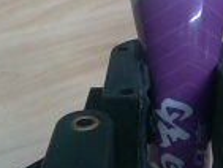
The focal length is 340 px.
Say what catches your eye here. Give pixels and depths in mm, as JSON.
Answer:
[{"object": "tube", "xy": [187, 19], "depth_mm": 82}]

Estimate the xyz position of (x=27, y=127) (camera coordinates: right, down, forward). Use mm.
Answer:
(-62, 32, 266)

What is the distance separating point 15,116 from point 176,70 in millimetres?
206

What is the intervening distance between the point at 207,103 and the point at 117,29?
0.817 ft

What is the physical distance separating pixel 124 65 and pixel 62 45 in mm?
230

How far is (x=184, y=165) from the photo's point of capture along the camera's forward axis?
0.095 m

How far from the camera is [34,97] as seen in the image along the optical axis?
0.922 feet

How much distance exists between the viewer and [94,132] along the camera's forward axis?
7.1 cm

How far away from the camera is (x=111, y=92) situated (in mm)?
79

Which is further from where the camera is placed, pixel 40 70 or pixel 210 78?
pixel 40 70

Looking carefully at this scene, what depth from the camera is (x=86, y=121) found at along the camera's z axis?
0.076 metres

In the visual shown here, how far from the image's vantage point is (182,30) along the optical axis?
0.083m

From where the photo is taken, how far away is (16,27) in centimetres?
31.9

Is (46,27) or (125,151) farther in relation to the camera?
(46,27)

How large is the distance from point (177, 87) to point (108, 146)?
0.030m

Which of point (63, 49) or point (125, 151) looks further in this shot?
point (63, 49)

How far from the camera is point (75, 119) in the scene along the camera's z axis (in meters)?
0.076

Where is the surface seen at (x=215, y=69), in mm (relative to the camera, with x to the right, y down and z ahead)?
(28, -4, 89)
